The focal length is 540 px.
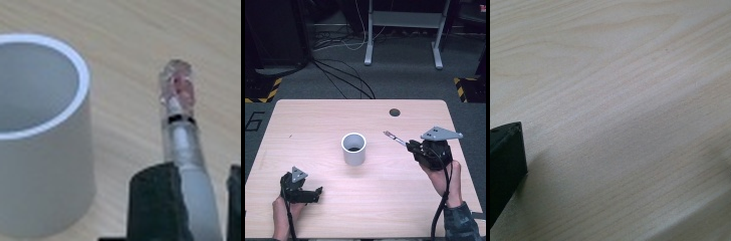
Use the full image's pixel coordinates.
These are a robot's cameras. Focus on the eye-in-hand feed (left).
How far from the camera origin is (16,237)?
340 millimetres

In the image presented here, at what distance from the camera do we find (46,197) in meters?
0.315

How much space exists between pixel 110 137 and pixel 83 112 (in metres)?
0.106

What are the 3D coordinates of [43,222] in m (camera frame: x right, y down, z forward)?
(-0.047, 0.063, 0.330)

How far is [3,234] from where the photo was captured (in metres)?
0.343

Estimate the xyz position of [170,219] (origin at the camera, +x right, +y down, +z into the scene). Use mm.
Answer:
(8, 16, 83)

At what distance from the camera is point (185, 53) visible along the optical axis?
18.61 inches

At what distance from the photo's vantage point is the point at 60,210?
1.086 feet

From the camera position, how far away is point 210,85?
1.455 feet

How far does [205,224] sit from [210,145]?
300 millimetres

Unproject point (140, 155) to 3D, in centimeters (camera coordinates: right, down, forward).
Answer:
(1.5, 2.6, 39.0)

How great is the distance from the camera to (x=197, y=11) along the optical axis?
51.7cm

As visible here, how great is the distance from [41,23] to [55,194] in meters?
0.228

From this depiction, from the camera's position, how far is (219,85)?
443 millimetres

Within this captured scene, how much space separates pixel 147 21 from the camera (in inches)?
19.89
